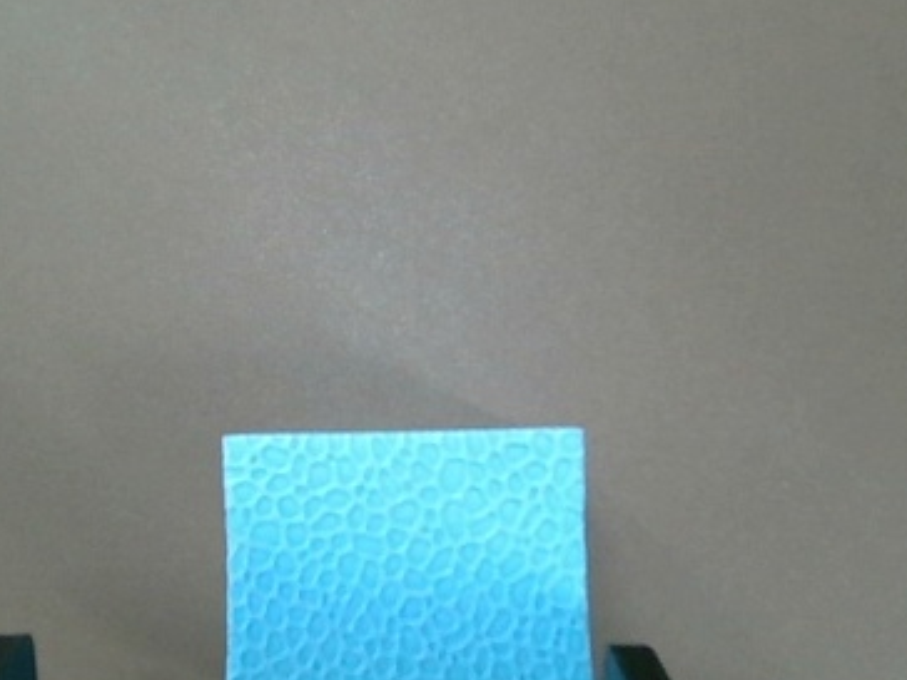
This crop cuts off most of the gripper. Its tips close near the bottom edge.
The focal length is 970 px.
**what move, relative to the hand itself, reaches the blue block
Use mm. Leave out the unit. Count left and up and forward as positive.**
(-14, 11, -7)

